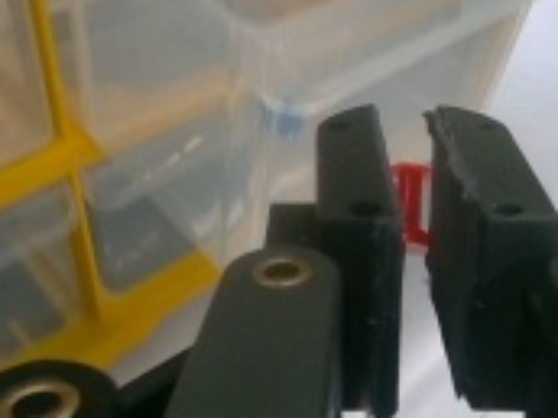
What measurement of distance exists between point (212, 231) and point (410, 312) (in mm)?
175

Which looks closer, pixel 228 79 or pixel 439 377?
pixel 228 79

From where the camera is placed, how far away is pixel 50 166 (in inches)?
8.72

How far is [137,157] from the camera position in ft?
0.646

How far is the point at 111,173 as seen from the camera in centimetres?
23.8

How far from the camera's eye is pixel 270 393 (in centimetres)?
6.1

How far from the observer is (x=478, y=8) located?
161mm

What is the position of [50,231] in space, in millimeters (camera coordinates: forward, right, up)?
(231, -71, -7)

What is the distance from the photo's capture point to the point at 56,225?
0.231 m

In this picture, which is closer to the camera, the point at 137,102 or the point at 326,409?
the point at 326,409

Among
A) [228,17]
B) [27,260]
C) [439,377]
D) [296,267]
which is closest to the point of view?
[296,267]

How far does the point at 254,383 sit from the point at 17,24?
15.7cm

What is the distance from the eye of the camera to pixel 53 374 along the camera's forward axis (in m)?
0.069

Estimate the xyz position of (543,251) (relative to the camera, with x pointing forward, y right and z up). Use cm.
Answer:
(8.2, 3.2, -0.5)

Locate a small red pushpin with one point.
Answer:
[410,199]

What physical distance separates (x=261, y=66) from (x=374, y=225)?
2.24 inches

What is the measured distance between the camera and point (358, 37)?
0.456ft

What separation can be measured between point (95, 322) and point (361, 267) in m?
0.223
